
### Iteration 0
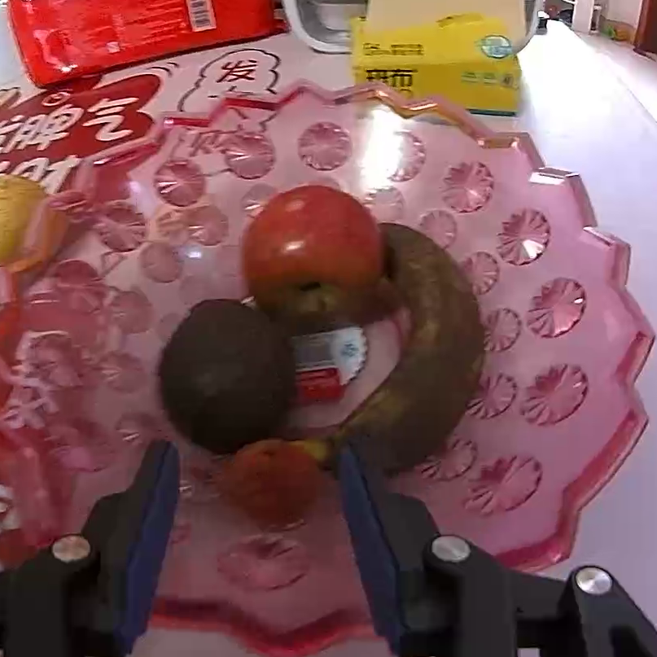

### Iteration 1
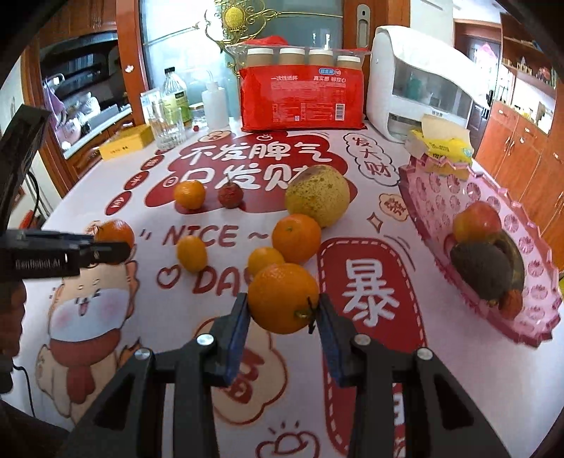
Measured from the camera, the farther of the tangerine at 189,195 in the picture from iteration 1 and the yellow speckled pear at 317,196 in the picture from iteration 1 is the tangerine.
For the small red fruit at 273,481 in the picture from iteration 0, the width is 3.1 centimeters.
